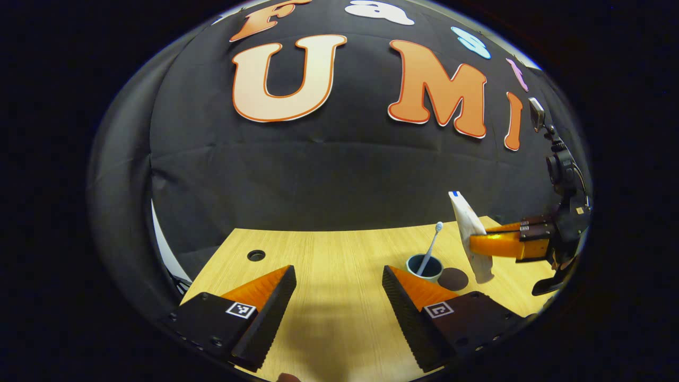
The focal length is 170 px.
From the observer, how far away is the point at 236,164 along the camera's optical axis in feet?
1.315

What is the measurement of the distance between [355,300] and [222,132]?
570 mm

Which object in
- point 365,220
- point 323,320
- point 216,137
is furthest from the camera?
point 365,220

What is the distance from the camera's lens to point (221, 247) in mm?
414

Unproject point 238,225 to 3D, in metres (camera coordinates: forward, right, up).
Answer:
(0.502, -0.342, -0.125)

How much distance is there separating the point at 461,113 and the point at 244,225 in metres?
0.813

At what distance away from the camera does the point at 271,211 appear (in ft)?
1.629

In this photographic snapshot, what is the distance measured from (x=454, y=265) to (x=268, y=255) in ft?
1.778

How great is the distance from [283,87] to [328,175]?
0.951 feet

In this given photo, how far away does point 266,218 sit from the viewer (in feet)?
1.661

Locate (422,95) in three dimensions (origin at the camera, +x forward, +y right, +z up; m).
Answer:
(0.343, 0.225, 0.300)

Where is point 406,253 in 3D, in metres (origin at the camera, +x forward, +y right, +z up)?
(0.461, 0.207, -0.207)

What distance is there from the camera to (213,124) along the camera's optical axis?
1.083 ft

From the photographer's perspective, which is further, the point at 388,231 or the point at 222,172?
the point at 388,231

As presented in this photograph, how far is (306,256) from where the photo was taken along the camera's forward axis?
1.448 feet

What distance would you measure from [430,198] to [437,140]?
0.225 metres

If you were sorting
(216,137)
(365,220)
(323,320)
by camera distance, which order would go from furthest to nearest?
(365,220)
(216,137)
(323,320)

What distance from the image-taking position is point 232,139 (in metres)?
0.365

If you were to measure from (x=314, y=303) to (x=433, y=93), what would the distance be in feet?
2.165

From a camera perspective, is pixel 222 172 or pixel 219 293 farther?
pixel 222 172

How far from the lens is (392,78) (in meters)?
0.322

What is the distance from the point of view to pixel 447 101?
345 mm
